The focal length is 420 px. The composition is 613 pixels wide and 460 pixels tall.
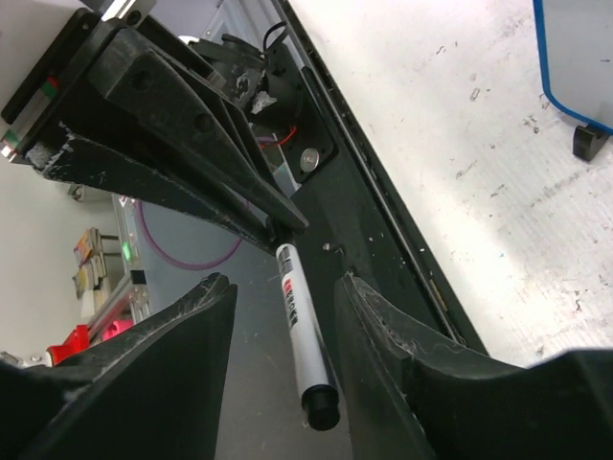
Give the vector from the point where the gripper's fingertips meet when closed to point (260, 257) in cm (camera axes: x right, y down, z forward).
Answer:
(-5.5, 1.9, 41.1)

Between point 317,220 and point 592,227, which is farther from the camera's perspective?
point 317,220

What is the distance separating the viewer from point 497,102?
0.357m

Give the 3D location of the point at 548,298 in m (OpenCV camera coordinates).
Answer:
(0.183, 0.052, 0.319)

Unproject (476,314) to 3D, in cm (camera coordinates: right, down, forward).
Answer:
(14.3, 7.2, 35.5)

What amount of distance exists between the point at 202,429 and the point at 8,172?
9.841 feet

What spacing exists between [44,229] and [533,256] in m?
2.709

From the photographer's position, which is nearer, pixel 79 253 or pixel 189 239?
pixel 189 239

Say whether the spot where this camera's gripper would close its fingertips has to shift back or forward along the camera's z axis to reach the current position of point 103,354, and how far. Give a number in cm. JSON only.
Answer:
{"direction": "back", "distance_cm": 7.7}

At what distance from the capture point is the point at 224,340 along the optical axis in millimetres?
121

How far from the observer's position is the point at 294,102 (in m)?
0.500

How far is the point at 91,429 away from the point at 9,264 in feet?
8.727

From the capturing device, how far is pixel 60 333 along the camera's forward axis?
2.156 meters

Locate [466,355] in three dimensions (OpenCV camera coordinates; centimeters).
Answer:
(2.8, 2.2, 7.5)

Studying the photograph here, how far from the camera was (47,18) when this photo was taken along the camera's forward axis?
12.8 cm

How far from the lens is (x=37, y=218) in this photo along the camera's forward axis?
2419 millimetres

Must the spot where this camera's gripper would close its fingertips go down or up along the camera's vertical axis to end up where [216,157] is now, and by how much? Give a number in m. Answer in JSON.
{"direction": "up", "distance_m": 0.049}

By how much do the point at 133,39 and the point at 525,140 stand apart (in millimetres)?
310

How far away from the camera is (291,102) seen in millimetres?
497

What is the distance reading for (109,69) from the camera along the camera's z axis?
0.443 ft

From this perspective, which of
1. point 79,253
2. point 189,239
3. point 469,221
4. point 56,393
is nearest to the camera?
point 56,393

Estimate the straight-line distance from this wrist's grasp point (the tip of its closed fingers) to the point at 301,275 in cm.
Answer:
2.3

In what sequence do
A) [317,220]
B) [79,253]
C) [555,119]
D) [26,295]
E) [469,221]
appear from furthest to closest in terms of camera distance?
[79,253] > [26,295] > [317,220] > [469,221] > [555,119]

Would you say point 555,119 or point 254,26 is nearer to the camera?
point 555,119

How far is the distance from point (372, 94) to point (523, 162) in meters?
0.178

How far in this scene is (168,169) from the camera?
0.176 meters

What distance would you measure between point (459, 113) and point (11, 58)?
347 mm
